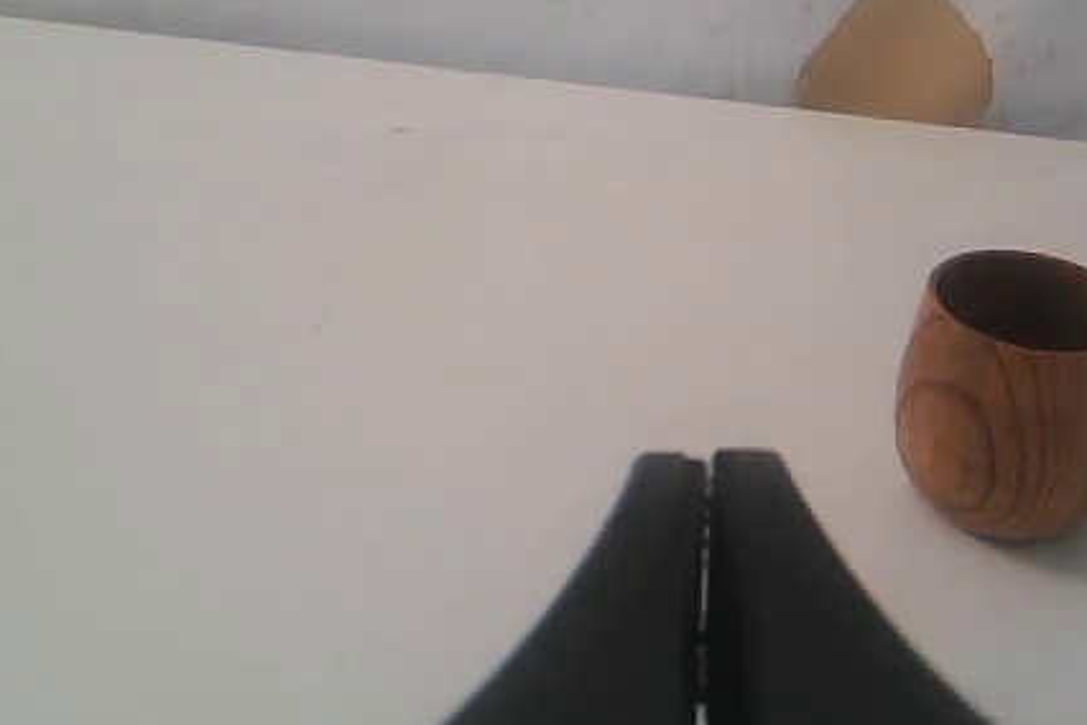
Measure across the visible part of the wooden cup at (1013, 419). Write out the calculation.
Actual size ~ 7.7 cm
Edge pixels: (1002, 536), (1030, 254)
Size in pixels = sqrt((1030 - 1002)**2 + (536 - 254)**2) = 283 px
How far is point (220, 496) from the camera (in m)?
0.342
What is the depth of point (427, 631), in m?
0.300
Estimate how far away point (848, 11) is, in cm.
60.4
